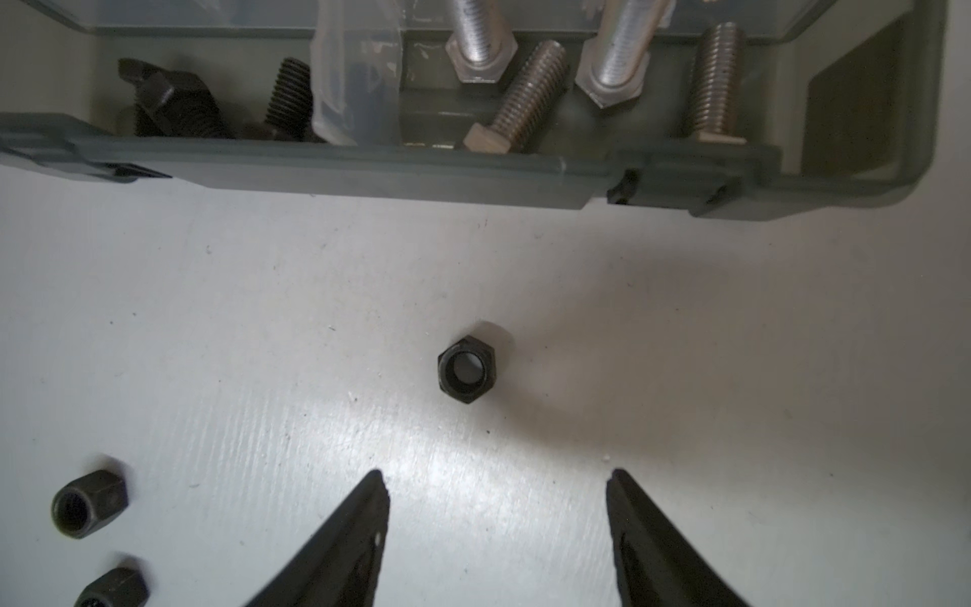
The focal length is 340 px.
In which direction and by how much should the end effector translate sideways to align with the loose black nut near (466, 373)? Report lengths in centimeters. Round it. 1 centimeter to the left
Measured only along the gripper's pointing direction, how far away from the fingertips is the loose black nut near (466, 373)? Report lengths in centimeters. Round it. 4 centimeters
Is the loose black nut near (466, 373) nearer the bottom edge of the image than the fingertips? no
